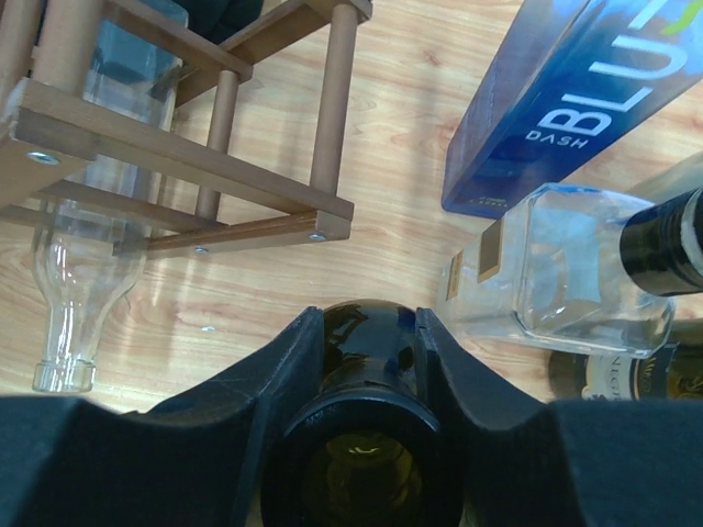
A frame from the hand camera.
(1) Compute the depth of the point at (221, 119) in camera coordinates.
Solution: Roughly 292 millimeters
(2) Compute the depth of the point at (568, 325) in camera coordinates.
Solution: Roughly 173 millimeters
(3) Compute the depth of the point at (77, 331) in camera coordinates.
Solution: Roughly 291 millimeters
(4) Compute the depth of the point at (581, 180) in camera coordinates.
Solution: Roughly 385 millimeters
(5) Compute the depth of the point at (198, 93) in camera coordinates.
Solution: Roughly 347 millimeters
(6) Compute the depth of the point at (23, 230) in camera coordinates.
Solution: Roughly 377 millimeters
